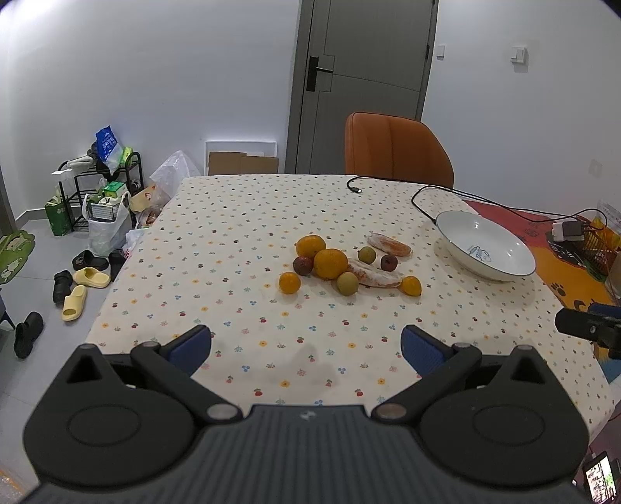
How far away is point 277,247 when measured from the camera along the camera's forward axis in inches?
15.75

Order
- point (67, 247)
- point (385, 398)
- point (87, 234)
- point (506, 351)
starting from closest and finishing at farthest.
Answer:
point (385, 398) → point (506, 351) → point (67, 247) → point (87, 234)

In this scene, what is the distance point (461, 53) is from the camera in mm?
1117

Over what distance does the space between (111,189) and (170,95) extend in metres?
0.660

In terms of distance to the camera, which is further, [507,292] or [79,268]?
[79,268]

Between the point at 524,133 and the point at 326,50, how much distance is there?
1.171 m

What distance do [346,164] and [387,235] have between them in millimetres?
326

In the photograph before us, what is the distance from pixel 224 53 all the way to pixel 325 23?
0.610 metres

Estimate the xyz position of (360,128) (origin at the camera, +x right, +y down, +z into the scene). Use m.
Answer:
(0.142, -0.355, 0.721)

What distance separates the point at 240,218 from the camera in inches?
17.97

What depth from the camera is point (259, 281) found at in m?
0.338

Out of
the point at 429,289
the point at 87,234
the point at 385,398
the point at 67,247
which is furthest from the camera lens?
the point at 87,234

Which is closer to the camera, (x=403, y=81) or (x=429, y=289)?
(x=429, y=289)

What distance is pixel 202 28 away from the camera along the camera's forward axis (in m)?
1.186

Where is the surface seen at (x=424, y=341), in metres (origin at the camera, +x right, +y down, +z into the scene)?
(0.049, 0.035, 0.112)

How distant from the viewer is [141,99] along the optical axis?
136.1 centimetres

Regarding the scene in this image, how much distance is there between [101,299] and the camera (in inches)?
46.41

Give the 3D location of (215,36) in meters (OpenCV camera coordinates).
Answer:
(-0.533, -1.281, 1.232)

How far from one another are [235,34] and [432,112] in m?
1.280

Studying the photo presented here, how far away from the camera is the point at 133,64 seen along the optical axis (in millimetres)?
1213

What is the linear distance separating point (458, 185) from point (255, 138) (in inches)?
47.85

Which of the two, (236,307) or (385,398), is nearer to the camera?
(385,398)

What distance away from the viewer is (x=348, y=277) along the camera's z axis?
32.8 cm
